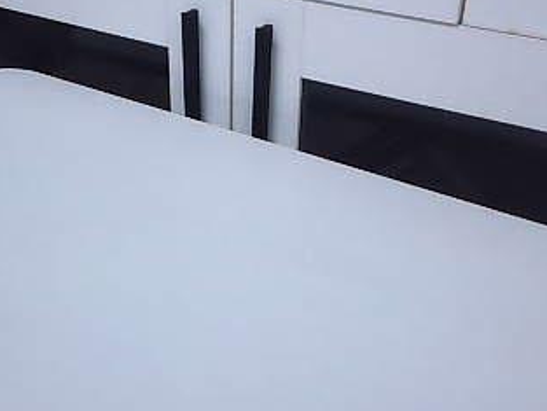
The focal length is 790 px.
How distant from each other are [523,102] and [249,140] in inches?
8.86

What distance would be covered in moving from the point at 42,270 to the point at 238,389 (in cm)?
16.9

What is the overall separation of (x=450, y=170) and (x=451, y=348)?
9.09 inches

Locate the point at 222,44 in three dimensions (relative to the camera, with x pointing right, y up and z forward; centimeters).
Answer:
(-4.6, 14.6, 72.1)

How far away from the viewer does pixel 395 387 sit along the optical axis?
44.5cm

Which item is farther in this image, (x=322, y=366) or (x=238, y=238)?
(x=238, y=238)

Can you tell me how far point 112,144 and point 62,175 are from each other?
0.215 ft

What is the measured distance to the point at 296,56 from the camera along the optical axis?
69.0 centimetres

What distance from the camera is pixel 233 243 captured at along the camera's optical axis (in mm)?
558

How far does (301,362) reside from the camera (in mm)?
458

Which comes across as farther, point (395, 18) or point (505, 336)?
point (395, 18)

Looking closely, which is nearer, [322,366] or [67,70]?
[322,366]

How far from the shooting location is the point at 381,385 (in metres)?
0.446

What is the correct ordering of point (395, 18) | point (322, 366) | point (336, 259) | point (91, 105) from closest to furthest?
point (322, 366), point (336, 259), point (395, 18), point (91, 105)

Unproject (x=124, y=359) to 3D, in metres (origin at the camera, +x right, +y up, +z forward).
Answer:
(-0.086, -0.089, 0.453)

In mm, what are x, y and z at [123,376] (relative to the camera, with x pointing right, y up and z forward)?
(-84, -96, 441)

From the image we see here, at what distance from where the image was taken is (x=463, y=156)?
25.95 inches

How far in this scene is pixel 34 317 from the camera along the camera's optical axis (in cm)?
47.9

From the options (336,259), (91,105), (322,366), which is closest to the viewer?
(322,366)

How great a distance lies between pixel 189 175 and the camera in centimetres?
63.5

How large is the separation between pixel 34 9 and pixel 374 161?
39.2cm

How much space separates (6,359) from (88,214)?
0.156 m

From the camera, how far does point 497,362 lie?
0.466 metres
